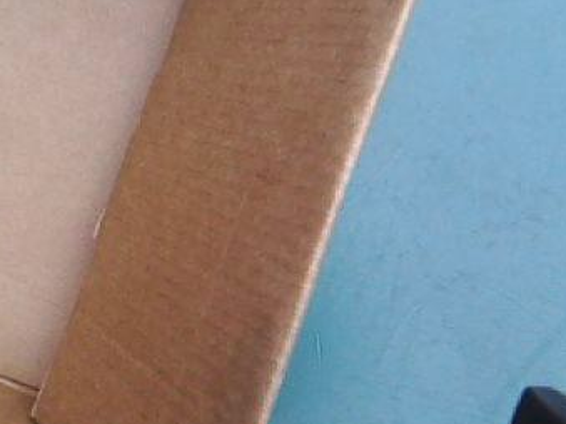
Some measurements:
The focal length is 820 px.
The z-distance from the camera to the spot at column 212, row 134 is 23.6 centimetres.
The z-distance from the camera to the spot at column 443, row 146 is 29.6 centimetres.
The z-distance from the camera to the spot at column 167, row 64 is 28.1 centimetres.
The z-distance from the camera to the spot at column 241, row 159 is 21.9 centimetres.
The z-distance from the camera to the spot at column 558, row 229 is 29.7 centimetres.
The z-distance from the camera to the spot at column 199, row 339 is 20.6 centimetres.
